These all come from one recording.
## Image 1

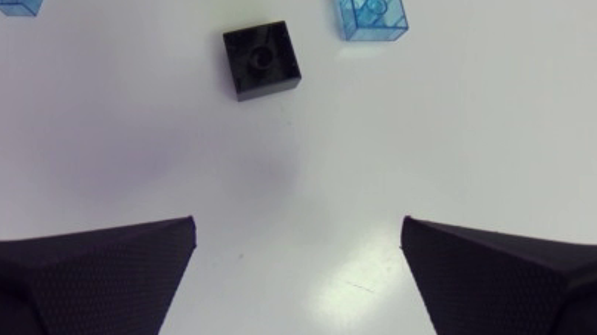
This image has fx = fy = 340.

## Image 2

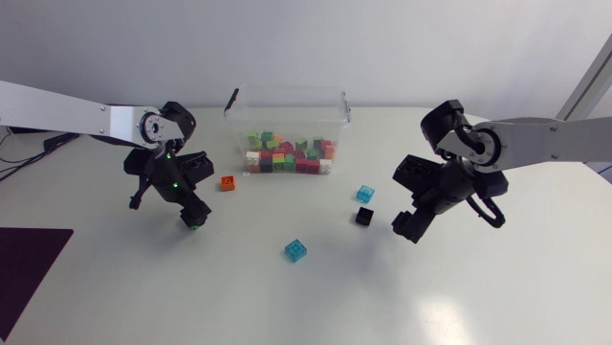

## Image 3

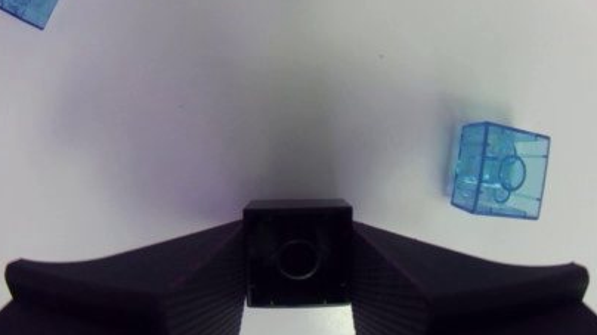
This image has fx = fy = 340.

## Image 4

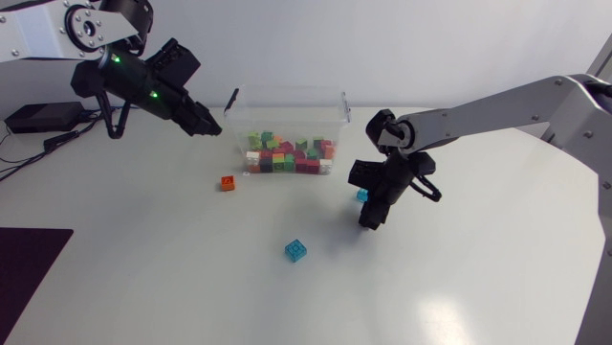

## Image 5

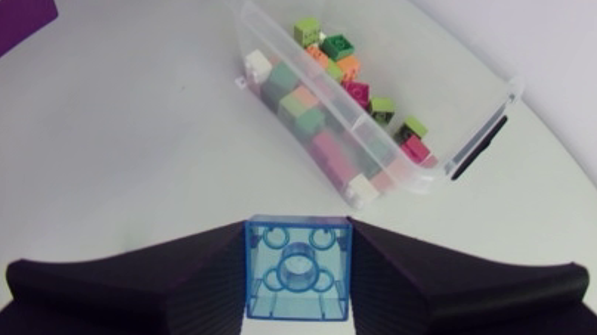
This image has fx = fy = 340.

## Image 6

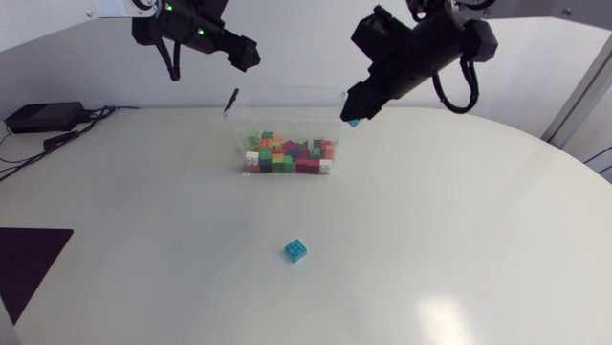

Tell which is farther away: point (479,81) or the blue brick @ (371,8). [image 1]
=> Point (479,81)
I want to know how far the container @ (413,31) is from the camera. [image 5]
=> 34.5cm
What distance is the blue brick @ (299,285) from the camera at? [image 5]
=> 9.6cm
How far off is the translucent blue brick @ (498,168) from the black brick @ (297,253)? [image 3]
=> 7.3cm
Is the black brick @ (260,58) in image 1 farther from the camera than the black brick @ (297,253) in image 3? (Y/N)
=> Y
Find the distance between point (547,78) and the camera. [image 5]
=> 44.3cm
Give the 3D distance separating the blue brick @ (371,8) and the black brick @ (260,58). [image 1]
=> 6.7cm
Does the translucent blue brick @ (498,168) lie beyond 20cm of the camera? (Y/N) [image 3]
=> N
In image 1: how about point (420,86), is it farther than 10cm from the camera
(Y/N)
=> Y
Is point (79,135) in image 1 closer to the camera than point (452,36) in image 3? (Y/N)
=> N
